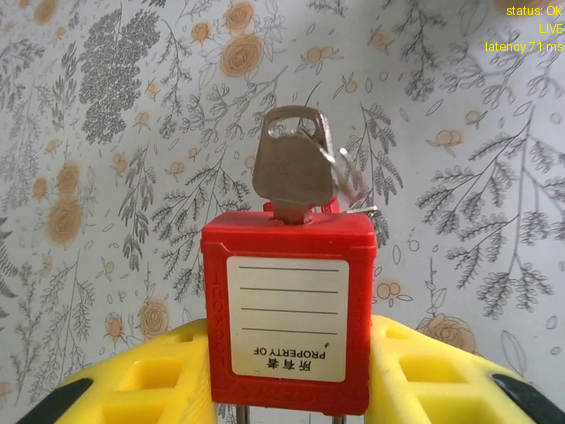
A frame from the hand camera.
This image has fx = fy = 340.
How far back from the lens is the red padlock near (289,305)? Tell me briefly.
About 0.075m from the camera.
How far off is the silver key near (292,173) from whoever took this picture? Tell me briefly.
Estimated at 0.077m.
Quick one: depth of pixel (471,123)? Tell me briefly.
The camera is 0.206m from pixel (471,123).
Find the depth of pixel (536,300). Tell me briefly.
Somewhere near 0.175m.
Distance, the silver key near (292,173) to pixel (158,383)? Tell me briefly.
~0.054m
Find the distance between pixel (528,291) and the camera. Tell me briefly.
It's 0.178m away.
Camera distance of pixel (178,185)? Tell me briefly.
Around 0.277m.
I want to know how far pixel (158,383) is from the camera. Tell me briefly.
Pixel (158,383) sits about 0.074m away.
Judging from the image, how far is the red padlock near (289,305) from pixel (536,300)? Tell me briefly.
Best guess: 0.165m.
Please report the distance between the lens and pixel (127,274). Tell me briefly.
That's 0.276m.
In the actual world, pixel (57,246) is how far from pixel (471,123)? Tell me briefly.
approx 0.349m
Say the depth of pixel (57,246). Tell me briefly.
Depth: 0.313m.
